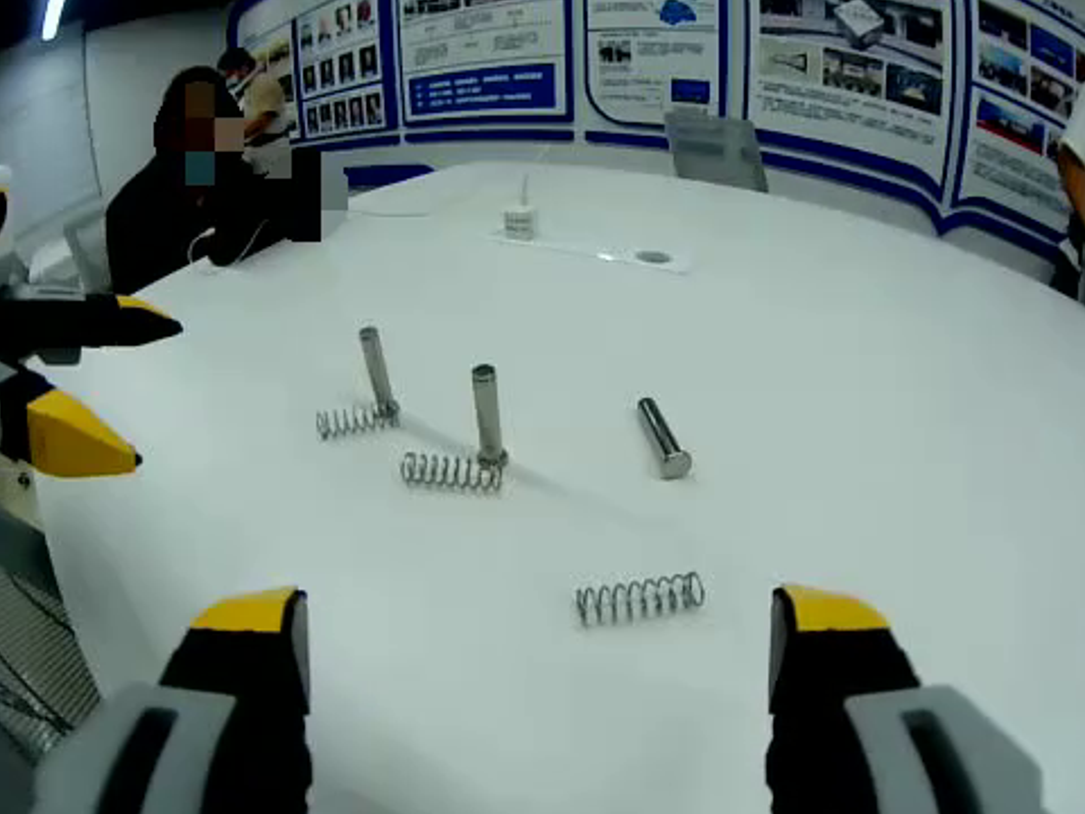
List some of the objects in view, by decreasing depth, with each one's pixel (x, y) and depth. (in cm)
1. small white box: [521, 218], 55.5 cm
2. white strip: [652, 258], 51.6 cm
3. metal spring: [365, 417], 28.3 cm
4. metal pin: [369, 338], 25.9 cm
5. metal pin: [491, 451], 24.3 cm
6. metal spring: [417, 469], 24.0 cm
7. metal pin: [674, 462], 23.2 cm
8. metal spring: [665, 595], 17.7 cm

